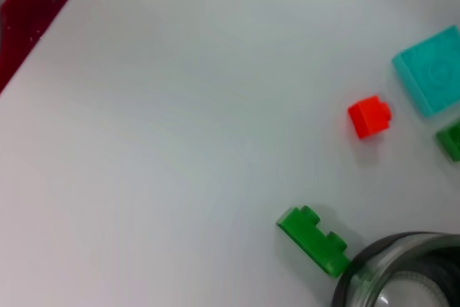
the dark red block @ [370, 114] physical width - 17 millimeters
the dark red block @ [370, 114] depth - 215 millimeters
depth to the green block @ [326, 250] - 204 millimeters
